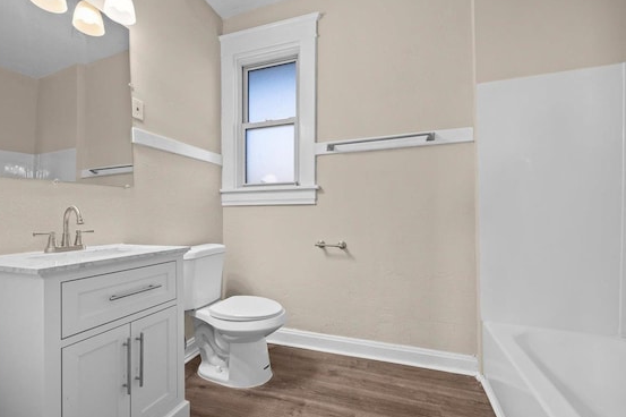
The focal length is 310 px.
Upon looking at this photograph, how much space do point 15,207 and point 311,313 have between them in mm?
1695

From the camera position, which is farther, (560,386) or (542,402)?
(560,386)

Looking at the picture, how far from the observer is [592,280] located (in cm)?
151

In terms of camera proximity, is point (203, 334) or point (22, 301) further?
point (203, 334)

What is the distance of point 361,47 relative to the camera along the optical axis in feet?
6.82

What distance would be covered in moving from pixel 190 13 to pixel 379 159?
1656 mm

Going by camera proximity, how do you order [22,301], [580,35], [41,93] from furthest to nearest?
[580,35], [41,93], [22,301]

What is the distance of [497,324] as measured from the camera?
1.60 meters

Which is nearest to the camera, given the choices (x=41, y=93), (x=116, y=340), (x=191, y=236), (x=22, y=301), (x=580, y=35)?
(x=22, y=301)

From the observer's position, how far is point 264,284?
2.29m

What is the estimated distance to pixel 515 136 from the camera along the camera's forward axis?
5.41 feet

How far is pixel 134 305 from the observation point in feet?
3.83

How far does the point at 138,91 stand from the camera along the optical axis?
1.74 metres

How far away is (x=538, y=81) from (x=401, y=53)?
79 cm

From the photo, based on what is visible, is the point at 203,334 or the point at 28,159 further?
the point at 203,334

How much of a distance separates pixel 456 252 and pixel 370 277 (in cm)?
55

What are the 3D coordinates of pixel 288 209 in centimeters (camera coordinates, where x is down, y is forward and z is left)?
(1, 225, 18)

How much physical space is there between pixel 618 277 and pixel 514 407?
88cm

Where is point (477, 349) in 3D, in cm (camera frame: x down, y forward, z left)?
(84, 180, -97)

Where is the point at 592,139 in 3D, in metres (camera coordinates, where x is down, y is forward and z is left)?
(-0.34, 1.52, -1.38)

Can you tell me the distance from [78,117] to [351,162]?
152cm

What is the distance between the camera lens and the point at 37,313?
89 cm

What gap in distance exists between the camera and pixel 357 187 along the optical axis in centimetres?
207
